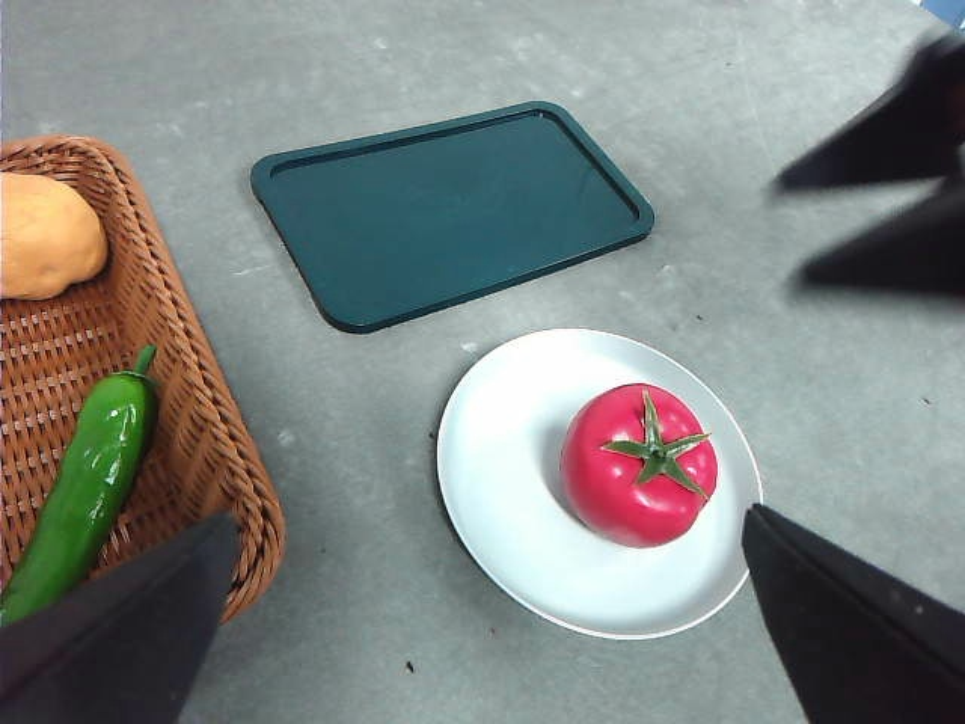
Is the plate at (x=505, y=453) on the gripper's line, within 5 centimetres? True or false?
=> False
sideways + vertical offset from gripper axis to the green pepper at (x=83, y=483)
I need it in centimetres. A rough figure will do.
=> The gripper should go 18 centimetres to the left and 9 centimetres down.
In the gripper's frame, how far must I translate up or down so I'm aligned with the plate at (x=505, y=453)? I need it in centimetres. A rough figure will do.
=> The gripper's vertical error to the plate at (x=505, y=453), expressed in its own frame, is 11 centimetres down.
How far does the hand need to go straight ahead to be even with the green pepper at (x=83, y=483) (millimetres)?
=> Something like 161 millimetres.
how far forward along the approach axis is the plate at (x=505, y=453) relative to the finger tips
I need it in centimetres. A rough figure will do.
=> The plate at (x=505, y=453) is 24 centimetres ahead.
